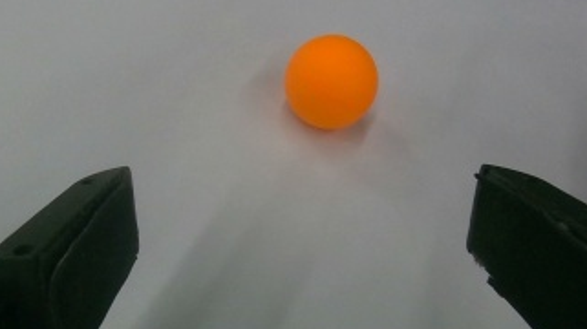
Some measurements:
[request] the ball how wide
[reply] 38 mm
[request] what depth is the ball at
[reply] 155 mm
